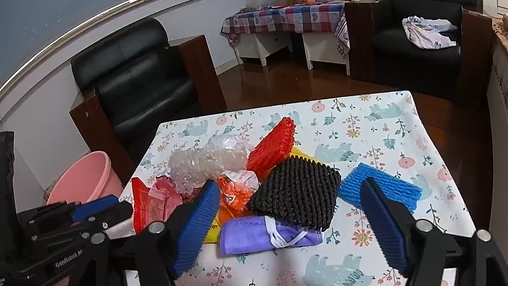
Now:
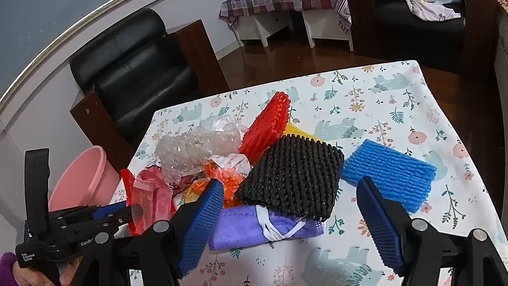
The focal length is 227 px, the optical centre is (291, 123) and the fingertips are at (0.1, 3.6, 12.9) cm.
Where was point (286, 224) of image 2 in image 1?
[291, 233]
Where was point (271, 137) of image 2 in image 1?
[279, 158]
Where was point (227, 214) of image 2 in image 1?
[238, 223]
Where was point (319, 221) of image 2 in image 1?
[319, 231]
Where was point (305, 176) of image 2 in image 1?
[308, 192]
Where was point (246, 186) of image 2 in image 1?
[257, 199]
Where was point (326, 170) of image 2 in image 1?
[326, 188]
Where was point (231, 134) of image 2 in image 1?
[241, 152]
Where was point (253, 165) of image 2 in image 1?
[261, 180]
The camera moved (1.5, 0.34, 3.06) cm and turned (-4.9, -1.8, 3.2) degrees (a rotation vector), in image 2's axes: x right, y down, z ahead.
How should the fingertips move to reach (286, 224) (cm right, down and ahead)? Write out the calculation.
Same point in image 1: (291, 233)
Lens distortion: small
Without the rotation = (291, 233) rotated by (4.9, 1.8, -3.2) degrees = (303, 210)
Parallax in x = 303 - 286 = 17 px
Pixels from centre = 303 - 291 = 12 px
Depth = (focal length × move right - pixels from centre × move ahead) / parallax = (227 × 1.5 - 12 × 3.06) / 17 = (340.5 - 36.72) / 17 = 303.78 / 17 = 17.9 cm
Right of the camera ≈ -0.4 cm
Down from the camera ≈ 8.6 cm
Offset = (right, down, depth) - fingertips = (-0.4, 8.6, 17.9) - (0.1, 3.6, 12.9) = (-0.5, 5.0, 5.0) cm
Between the fingers? no
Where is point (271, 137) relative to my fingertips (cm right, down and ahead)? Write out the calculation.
Same point in image 1: (279, 158)
Lens distortion: small
Without the rotation = (279, 158) rotated by (4.9, 1.8, -3.2) degrees = (288, 139)
Parallax in x = 288 - 271 = 17 px
Pixels from centre = 288 - 291 = -3 px
Depth = (focal length × move right - pixels from centre × move ahead) / parallax = (227 × 1.5 - (-3) × 3.06) / 17 = (340.5 - (-9.18)) / 17 = 349.68 / 17 = 20.6 cm
Right of the camera = (x - centre x) × depth / focal length = (271 - 291) × 20.6 / 227 = -1.8 cm
Down from the camera = (y - centre y) × depth / focal length = (137 - 123) × 20.6 / 227 = 1.3 cm
Offset = (right, down, depth) - fingertips = (-1.8, 1.3, 20.6) - (0.1, 3.6, 12.9) = (-1.9, -2.3, 7.7) cm
Between the fingers? no
